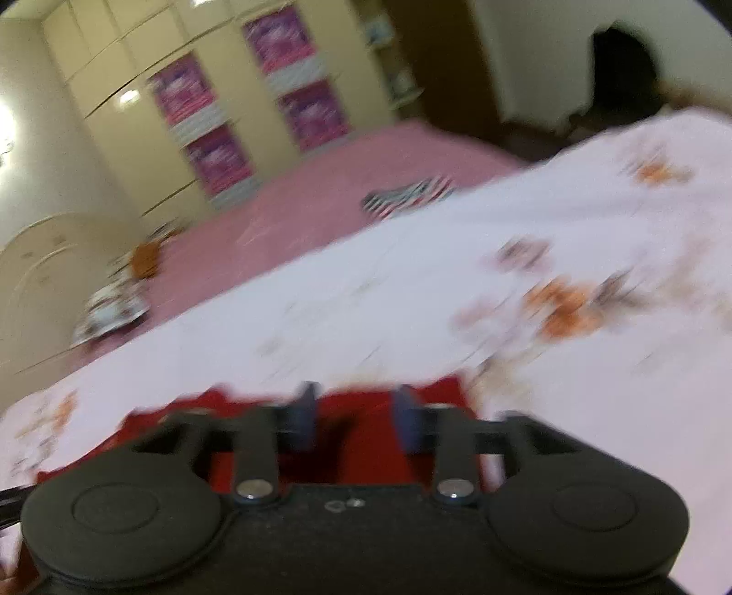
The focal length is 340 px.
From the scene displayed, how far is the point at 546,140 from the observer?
2233 mm

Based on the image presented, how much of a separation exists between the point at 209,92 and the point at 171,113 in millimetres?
308

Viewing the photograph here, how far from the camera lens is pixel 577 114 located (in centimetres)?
146.1

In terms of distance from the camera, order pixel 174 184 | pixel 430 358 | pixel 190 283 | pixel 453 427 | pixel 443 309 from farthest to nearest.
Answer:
pixel 174 184 → pixel 190 283 → pixel 443 309 → pixel 430 358 → pixel 453 427

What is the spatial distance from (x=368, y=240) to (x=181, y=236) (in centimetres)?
195.3

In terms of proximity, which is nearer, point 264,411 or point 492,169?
point 264,411

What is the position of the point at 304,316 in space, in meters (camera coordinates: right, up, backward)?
(-0.049, -0.004, -0.301)

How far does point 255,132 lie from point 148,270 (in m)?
1.198

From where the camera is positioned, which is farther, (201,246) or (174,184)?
(174,184)

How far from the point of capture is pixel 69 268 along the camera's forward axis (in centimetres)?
129.0

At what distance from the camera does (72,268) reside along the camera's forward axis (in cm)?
130.8

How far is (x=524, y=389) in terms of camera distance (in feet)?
0.580

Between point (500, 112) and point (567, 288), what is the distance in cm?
326.2

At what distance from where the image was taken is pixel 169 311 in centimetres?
114.2

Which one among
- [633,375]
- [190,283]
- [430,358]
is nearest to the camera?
[633,375]

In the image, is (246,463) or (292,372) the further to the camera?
(292,372)

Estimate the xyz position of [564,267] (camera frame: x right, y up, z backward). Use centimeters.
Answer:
(15.7, 3.4, -22.6)

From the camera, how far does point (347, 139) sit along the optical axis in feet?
7.286

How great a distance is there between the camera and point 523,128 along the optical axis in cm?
250.2

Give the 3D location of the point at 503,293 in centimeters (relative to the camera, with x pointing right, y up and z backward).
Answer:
(10.6, 1.3, -23.5)

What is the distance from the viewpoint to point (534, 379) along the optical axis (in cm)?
17.8

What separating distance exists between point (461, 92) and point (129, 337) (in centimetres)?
302.9

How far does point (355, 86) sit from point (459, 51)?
3.781 feet
